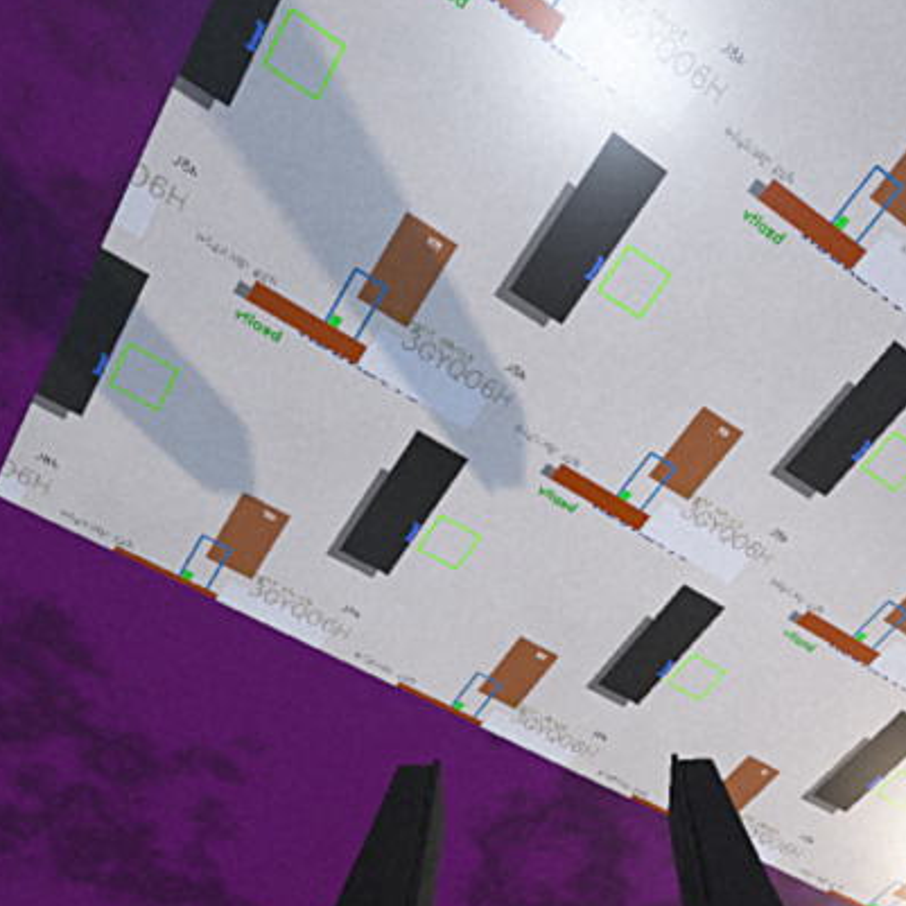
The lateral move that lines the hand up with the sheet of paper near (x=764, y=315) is 3.4 centimeters right.
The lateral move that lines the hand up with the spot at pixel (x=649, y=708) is 1.8 centimeters right.
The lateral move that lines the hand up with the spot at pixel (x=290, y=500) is 4.5 centimeters left.
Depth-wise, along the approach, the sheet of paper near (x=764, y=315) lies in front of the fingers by 2.4 centimeters.
